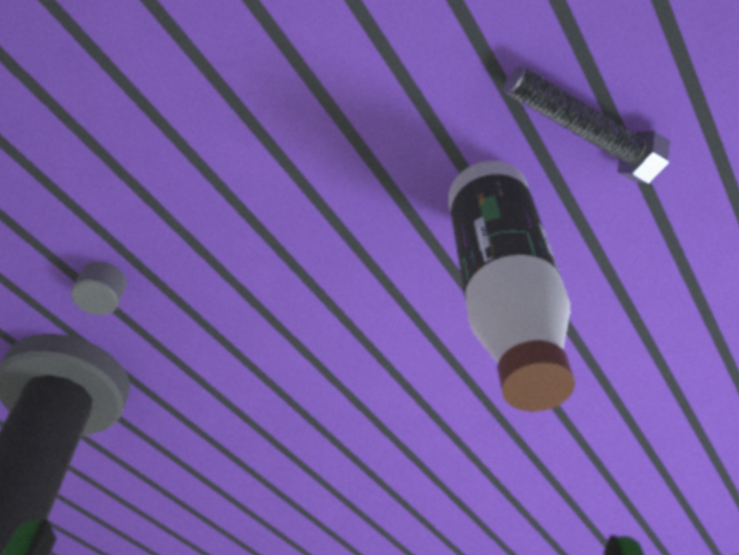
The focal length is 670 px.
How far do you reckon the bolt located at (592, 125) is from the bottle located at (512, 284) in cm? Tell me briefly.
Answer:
Just about 10.8 centimeters.
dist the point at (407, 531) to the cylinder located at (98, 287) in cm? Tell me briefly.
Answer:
Around 37.2 centimeters, point to point.
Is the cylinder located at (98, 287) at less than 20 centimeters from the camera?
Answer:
No.
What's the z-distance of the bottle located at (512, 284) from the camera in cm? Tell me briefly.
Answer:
Somewhere near 29.6 centimeters.
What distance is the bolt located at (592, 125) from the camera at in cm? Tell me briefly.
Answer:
34.4 centimeters from the camera.
